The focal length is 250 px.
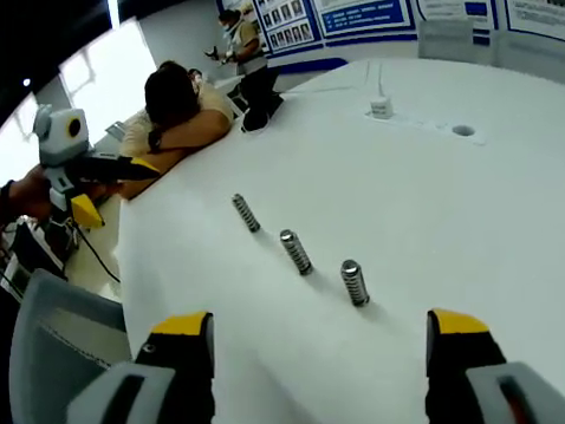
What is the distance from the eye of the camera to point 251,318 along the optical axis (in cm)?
23.4

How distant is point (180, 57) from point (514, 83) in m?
4.695

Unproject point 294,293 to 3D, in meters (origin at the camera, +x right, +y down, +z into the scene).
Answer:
(0.011, 0.081, 0.239)

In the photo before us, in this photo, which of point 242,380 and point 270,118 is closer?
point 242,380

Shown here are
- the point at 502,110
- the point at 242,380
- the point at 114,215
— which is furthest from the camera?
the point at 114,215

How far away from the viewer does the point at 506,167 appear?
0.760ft

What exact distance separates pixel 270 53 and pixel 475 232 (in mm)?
3937

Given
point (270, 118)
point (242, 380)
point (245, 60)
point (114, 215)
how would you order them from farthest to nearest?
point (114, 215)
point (245, 60)
point (270, 118)
point (242, 380)

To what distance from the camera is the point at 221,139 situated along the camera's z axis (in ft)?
2.267

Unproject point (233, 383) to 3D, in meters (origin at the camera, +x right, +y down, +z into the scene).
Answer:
(-0.051, 0.156, 0.186)

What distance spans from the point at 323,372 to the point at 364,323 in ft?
0.183

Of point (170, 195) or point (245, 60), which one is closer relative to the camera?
point (170, 195)

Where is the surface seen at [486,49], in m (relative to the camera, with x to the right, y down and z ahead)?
(1.474, -1.229, 1.073)

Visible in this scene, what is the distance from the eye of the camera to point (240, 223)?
0.357 m

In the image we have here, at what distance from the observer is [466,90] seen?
1.418ft

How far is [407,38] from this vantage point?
159.2 centimetres

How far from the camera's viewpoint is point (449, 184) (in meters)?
0.257

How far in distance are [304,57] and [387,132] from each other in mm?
3048

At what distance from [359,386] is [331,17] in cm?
294.3

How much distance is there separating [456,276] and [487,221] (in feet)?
0.267

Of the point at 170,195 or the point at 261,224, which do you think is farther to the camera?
the point at 170,195

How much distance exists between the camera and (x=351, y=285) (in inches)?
7.08

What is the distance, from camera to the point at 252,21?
3034 millimetres
